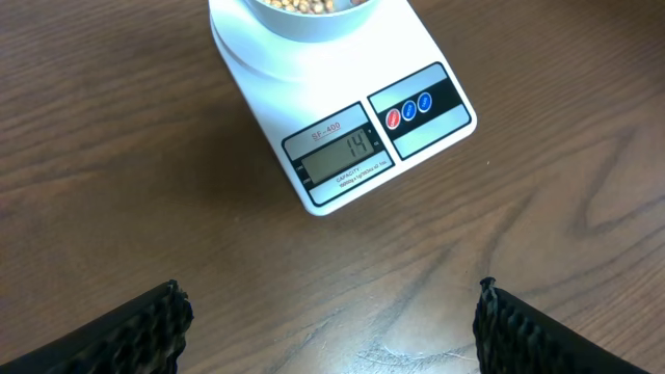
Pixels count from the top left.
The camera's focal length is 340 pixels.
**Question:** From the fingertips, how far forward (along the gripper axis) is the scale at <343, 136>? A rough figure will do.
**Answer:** 17 cm

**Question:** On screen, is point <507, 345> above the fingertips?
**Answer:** no

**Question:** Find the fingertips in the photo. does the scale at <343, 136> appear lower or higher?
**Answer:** higher

